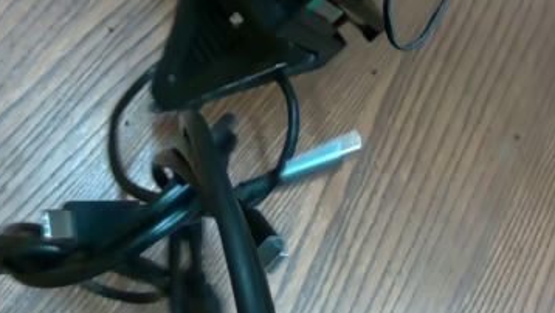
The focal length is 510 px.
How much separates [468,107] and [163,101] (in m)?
0.21

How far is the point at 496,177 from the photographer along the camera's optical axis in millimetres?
331

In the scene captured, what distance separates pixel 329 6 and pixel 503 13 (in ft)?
0.75

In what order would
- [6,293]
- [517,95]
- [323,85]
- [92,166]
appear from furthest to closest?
[517,95] > [323,85] > [92,166] > [6,293]

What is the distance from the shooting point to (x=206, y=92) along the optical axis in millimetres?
230

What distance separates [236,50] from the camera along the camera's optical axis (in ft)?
0.71

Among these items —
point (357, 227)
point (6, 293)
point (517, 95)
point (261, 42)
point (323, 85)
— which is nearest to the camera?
point (261, 42)

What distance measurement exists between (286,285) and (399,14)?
7.73 inches

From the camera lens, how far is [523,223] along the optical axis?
0.33m

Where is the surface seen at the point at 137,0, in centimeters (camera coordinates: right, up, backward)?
(-8.2, 9.0, -30.2)

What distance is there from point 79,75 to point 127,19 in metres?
0.04

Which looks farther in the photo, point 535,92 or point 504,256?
point 535,92

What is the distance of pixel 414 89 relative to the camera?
0.33 m

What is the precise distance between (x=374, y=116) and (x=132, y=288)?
6.96 inches

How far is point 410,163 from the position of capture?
318 millimetres

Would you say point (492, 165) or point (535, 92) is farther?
point (535, 92)

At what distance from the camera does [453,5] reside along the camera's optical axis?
14.20 inches

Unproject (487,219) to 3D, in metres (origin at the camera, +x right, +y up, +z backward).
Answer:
(0.135, -0.040, -0.321)

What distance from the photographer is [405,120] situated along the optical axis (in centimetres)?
32.6

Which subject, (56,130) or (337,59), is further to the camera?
(337,59)

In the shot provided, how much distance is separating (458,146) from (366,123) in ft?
0.21

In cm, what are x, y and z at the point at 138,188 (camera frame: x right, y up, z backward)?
(-7.5, -1.7, -27.1)

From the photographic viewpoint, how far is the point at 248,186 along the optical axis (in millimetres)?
287
